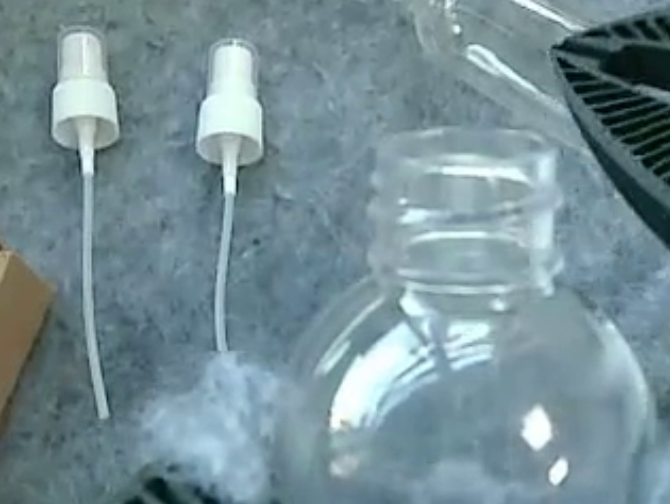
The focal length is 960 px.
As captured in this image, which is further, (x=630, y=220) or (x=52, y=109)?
(x=52, y=109)

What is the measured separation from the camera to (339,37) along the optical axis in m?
0.353

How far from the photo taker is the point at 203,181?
1.108 feet

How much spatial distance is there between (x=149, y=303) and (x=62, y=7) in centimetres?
12.6

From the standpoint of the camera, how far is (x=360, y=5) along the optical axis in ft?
1.170

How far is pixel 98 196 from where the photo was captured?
34.0 centimetres

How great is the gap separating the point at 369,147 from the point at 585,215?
77 millimetres

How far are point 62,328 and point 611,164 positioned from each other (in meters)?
0.203

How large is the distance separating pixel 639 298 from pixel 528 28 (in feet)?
0.349

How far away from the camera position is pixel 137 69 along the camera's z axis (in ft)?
1.169

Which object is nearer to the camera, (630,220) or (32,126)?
(630,220)

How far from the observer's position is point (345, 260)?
1.057 feet

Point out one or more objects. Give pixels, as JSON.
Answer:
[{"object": "clear bottle", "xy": [464, 413]}]

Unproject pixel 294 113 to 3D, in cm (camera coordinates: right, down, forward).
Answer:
(-1.4, -4.9, 34.4)

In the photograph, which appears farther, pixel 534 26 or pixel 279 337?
pixel 534 26

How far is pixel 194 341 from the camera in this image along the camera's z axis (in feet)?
1.041

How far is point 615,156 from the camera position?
0.184 m

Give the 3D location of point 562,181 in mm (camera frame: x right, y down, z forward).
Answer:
(76, -23, 324)
